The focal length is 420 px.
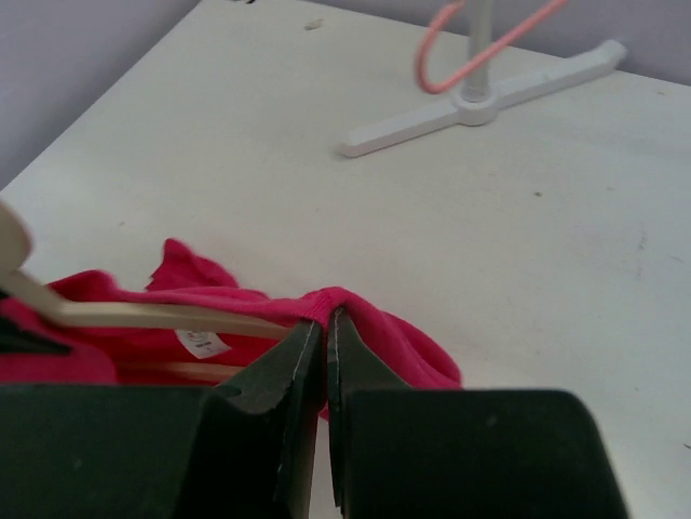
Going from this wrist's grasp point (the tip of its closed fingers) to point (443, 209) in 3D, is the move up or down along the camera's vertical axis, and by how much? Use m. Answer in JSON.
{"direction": "up", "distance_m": 0.082}

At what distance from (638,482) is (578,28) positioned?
0.515m

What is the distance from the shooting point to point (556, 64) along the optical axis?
0.547 meters

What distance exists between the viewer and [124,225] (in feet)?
1.895

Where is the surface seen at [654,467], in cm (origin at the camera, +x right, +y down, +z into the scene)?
(25.1, 16.4, 34.0)

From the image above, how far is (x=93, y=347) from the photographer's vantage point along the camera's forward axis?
0.824 feet

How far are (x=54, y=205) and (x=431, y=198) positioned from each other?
54.9cm

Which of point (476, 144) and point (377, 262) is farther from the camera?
point (476, 144)

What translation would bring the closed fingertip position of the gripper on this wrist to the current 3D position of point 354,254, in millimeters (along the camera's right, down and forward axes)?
(16, -29, 337)

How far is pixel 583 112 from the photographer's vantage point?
0.515 m

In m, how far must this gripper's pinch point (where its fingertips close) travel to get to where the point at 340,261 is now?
0.338

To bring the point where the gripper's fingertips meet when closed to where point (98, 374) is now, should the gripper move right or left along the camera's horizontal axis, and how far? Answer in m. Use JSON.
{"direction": "left", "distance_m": 0.144}

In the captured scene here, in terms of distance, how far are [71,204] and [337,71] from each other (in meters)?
0.442

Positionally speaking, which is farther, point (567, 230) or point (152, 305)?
point (567, 230)

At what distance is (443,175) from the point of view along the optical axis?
513mm

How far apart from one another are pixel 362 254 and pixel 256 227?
144 mm

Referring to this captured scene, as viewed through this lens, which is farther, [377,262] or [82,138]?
[82,138]

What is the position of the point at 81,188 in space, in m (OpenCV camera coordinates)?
(-0.397, -0.116, 0.629)

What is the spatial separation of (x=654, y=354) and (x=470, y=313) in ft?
0.541

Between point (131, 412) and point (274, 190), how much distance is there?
0.537 metres

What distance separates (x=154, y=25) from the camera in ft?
2.515

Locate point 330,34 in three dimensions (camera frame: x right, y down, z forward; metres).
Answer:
(-0.024, -0.377, 0.683)

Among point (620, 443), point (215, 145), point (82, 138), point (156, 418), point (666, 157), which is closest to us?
point (156, 418)

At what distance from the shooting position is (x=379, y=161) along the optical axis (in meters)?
0.542

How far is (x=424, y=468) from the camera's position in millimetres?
31

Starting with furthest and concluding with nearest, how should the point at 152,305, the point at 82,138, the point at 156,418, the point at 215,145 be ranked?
the point at 82,138
the point at 215,145
the point at 152,305
the point at 156,418

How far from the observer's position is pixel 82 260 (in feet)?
1.844
